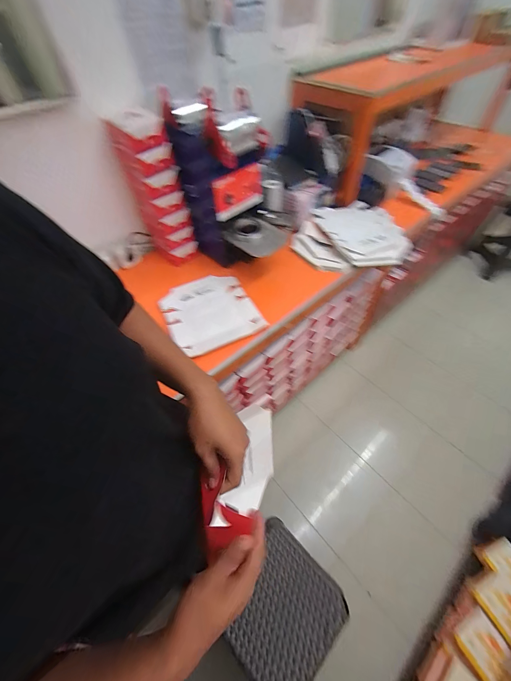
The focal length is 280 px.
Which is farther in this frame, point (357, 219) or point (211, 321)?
point (357, 219)

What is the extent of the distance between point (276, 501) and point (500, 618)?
793mm

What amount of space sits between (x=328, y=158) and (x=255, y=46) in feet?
1.492

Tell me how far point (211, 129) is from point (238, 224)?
1.045 ft

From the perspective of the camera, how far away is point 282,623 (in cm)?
69.1

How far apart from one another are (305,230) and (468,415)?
4.700 feet

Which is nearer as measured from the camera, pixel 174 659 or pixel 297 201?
pixel 174 659

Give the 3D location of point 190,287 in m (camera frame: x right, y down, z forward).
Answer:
(-0.247, -0.201, 1.048)

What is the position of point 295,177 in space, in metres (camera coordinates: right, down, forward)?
(0.165, -0.681, 1.159)

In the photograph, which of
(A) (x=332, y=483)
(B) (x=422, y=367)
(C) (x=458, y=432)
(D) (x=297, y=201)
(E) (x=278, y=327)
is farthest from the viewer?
(B) (x=422, y=367)

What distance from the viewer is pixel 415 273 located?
1.591m

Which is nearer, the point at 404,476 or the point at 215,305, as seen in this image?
the point at 215,305

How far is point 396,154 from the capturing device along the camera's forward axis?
1.424 meters

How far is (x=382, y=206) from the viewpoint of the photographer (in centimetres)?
133.6

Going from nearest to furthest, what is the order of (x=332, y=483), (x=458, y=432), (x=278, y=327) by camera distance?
(x=278, y=327)
(x=332, y=483)
(x=458, y=432)

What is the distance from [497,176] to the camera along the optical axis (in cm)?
166.6

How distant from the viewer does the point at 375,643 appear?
102.1cm

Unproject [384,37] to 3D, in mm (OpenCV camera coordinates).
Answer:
(714, -1674, 1532)

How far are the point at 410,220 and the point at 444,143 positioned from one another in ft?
3.489

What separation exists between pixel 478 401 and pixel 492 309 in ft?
2.584

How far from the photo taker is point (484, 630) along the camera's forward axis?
0.825 metres

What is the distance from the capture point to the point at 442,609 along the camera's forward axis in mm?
1032

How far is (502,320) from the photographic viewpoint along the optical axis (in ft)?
6.425
